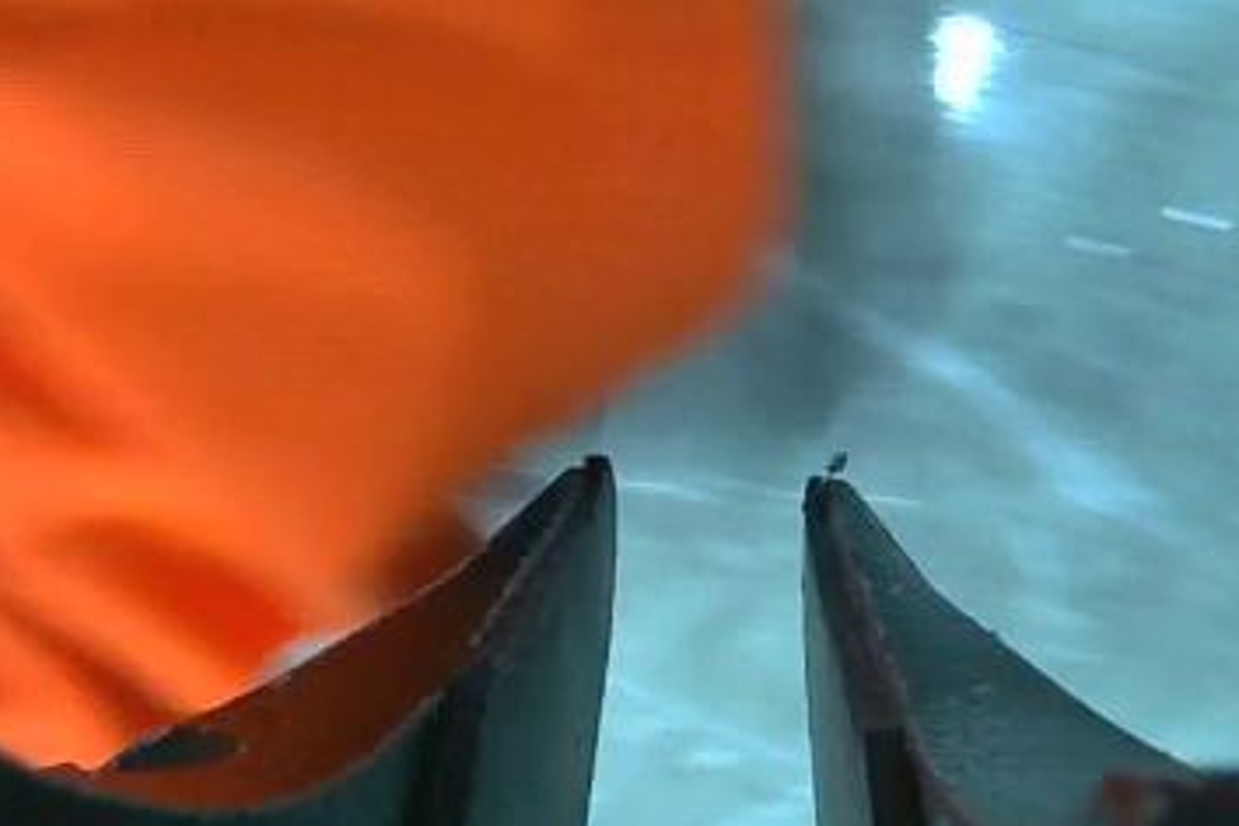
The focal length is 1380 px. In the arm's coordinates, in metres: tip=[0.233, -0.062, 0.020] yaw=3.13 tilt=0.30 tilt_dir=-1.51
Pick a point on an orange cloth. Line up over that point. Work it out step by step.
Orange cloth: pixel (176, 89)
Where the gripper would land: (715, 424)
Offset right in the image ≈ -0.052 m
Offset up in the image ≈ 0.043 m
Image right, in the arm's axes = (cos(yaw), sin(yaw)) = (cos(3.13), sin(3.13)) = (-1.000, 0.012)
Image up, in the arm's axes = (-sin(yaw), cos(yaw)) = (-0.012, -1.000)
Move = offset right × image right + offset up × image up = -0.052 × (-1.000, 0.012) + 0.043 × (-0.012, -1.000) = (0.051, -0.044) m
Target = tip + move = (0.233, -0.062) + (0.051, -0.044) = (0.284, -0.106) m
Distance to move = √(0.051² + (-0.044)²) = 0.067 m
Lined up to begin with (within 0.02 m)? 0.067 ≥ 0.02, so no
